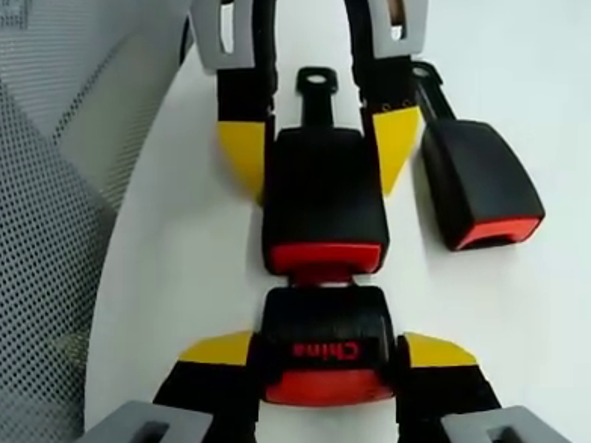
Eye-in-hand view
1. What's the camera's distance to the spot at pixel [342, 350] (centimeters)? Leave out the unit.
10.6
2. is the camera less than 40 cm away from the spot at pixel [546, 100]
yes
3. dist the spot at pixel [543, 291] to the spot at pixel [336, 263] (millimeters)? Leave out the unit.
122
